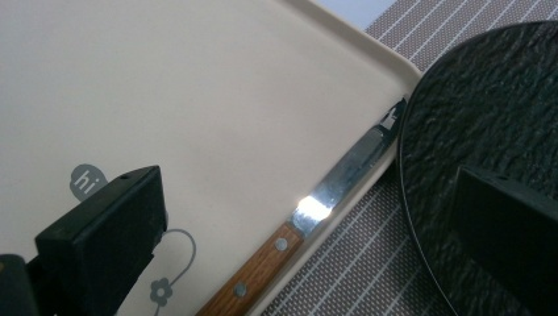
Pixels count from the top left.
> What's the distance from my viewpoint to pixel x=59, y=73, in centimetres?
Close to 19.2 cm.
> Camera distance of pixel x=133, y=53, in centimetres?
Roughly 19.7 cm from the viewpoint.
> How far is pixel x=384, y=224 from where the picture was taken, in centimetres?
Its depth is about 15.1 cm.
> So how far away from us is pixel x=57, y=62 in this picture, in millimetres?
Pixel x=57, y=62 sits about 196 mm away.
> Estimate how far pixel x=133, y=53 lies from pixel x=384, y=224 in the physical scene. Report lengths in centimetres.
My estimate is 19.5 cm.
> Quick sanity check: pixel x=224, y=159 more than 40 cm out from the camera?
no
